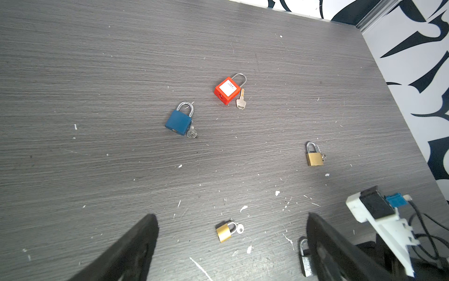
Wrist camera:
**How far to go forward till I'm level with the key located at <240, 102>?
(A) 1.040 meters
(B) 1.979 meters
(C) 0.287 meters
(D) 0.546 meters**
C

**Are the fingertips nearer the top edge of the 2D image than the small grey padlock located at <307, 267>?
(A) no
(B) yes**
B

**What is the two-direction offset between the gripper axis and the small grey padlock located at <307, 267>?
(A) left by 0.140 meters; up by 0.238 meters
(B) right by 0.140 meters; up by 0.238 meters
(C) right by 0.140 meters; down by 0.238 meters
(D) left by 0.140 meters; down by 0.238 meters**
C

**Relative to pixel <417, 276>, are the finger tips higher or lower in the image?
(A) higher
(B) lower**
A

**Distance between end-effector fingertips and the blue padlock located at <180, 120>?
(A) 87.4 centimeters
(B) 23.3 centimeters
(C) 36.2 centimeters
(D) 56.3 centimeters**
B

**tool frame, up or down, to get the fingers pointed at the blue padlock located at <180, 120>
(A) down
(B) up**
A

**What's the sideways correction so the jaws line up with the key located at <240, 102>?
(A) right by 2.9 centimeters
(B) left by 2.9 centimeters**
A

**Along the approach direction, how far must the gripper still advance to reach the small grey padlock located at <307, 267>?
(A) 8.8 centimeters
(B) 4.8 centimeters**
A

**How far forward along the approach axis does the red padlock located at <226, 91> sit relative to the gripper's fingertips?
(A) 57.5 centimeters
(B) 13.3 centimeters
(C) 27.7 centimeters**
C

